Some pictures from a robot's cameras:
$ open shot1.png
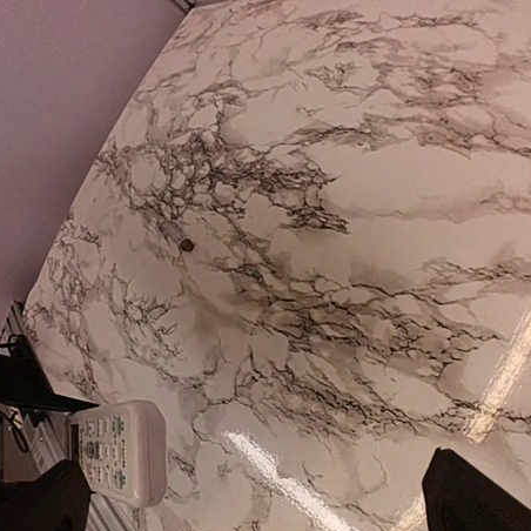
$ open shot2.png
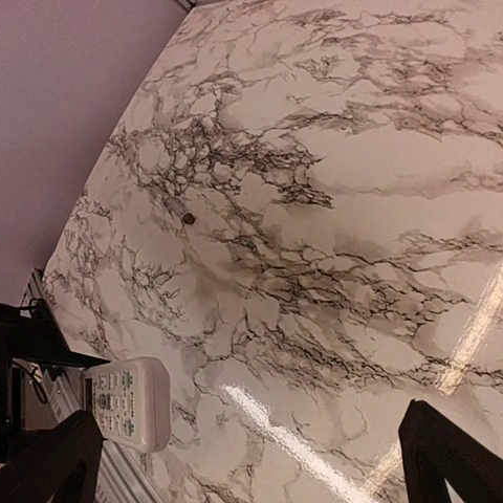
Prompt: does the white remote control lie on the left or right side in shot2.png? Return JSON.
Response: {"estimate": "left"}

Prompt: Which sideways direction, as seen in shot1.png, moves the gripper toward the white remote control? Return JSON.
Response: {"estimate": "left"}

